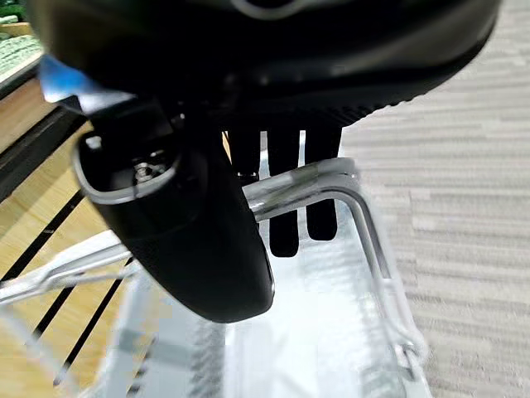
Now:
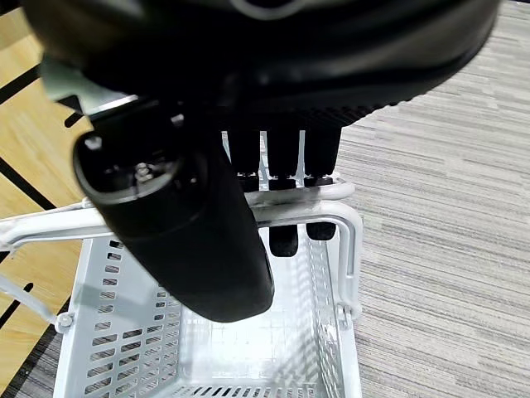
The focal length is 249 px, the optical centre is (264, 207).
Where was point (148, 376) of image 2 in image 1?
hidden
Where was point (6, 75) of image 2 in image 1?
hidden
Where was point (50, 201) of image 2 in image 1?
hidden
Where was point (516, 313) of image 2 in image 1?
out of view
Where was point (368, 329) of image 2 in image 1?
[432, 286]
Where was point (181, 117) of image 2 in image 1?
on the gripper
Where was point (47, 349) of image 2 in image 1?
hidden
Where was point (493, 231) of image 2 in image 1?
out of view
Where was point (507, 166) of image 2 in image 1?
out of view
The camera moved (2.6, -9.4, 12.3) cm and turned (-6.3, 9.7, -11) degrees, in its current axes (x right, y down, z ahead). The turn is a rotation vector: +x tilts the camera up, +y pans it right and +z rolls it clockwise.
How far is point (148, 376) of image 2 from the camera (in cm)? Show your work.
Match in image 1: hidden, so can't triangulate
Estimated depth ~ 30.2 cm
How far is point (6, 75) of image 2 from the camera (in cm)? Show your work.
Match in image 1: hidden, so can't triangulate
Estimated depth ~ 35.8 cm
